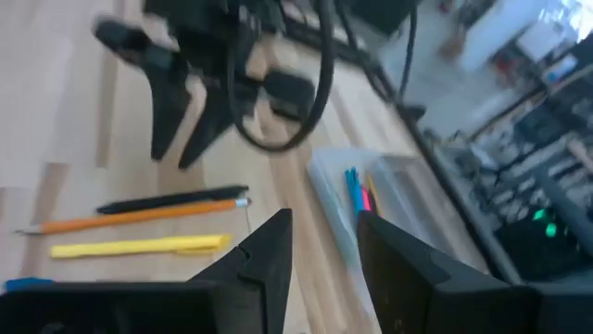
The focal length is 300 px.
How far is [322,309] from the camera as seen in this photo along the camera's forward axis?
30.7 cm

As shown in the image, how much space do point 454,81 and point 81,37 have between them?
4.286 meters

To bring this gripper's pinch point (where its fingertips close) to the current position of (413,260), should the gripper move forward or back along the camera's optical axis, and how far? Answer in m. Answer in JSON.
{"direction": "back", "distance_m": 0.041}

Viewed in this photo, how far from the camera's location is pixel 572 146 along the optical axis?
2.632 metres

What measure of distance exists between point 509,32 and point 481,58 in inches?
14.52

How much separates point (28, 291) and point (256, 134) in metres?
0.377

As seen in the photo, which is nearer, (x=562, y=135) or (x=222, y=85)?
(x=222, y=85)

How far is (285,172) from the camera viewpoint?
396 mm

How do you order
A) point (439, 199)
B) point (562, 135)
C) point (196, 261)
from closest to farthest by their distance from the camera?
point (196, 261) < point (439, 199) < point (562, 135)

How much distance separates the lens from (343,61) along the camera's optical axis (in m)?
0.730

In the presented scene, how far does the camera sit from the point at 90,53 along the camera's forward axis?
33.9 cm

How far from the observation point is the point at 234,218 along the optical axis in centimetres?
31.4

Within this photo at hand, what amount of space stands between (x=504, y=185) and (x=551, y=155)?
48.0cm

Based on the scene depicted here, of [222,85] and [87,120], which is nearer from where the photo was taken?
[222,85]

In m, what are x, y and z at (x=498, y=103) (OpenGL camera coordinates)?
(2.277, 0.739, -3.375)

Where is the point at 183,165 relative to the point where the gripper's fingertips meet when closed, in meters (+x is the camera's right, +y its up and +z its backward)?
(-0.103, 0.021, -0.136)

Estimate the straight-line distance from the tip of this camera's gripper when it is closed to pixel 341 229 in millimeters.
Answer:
252

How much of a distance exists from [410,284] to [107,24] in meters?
0.283

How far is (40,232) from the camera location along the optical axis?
8.60 inches

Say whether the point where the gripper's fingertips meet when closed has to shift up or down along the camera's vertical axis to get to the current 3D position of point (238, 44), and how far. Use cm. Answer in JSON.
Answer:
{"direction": "up", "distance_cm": 11.3}

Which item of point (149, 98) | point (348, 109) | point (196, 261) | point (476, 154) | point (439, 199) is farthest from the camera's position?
point (476, 154)

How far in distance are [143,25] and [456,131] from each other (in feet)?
12.479

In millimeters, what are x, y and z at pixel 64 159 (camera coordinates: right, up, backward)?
(-200, 9, -257)

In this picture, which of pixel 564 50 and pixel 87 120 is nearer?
pixel 87 120

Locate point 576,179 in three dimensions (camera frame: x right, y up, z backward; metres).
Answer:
(2.408, -0.090, -2.574)

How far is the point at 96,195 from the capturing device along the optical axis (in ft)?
0.834

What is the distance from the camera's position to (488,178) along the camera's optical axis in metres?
3.072
